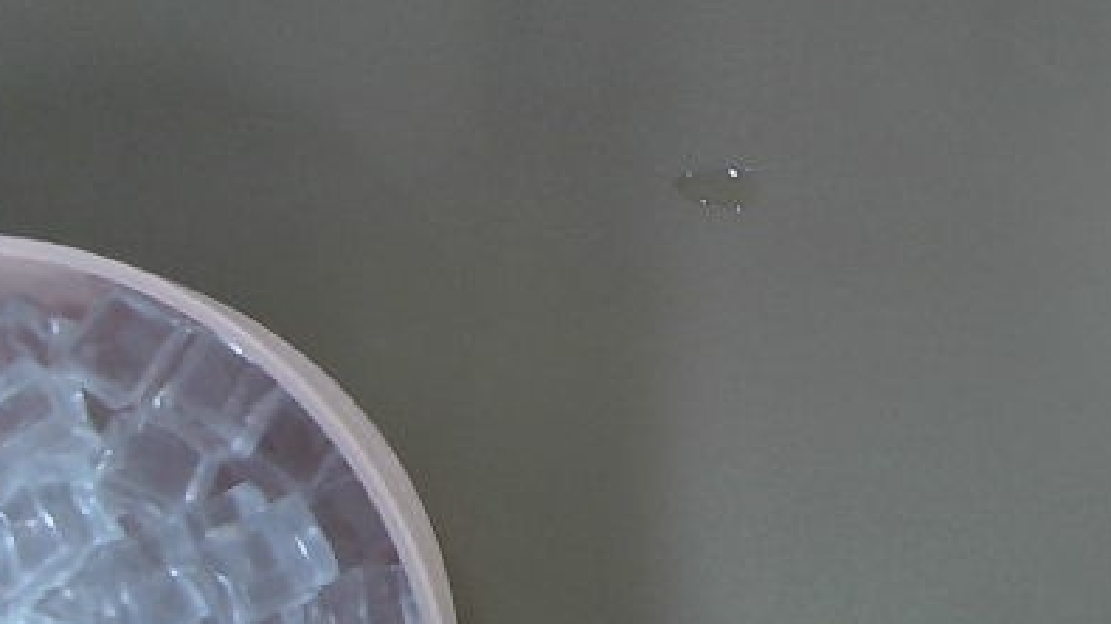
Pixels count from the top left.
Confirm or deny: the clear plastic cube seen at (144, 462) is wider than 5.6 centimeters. no
